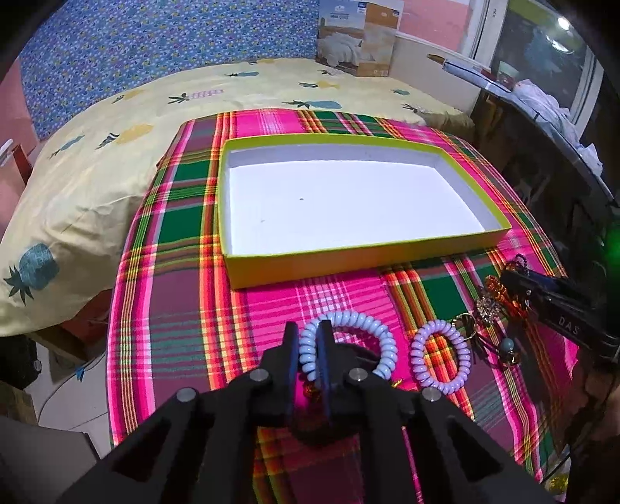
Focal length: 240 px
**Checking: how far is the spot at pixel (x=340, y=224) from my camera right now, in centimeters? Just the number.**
19.1

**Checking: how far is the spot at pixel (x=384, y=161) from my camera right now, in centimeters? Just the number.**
26.3

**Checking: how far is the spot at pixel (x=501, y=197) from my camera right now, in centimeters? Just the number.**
28.4

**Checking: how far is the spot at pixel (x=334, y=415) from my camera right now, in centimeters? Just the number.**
6.0

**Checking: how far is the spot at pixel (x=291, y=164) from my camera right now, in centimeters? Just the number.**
23.2

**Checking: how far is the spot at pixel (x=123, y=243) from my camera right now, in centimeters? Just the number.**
33.1

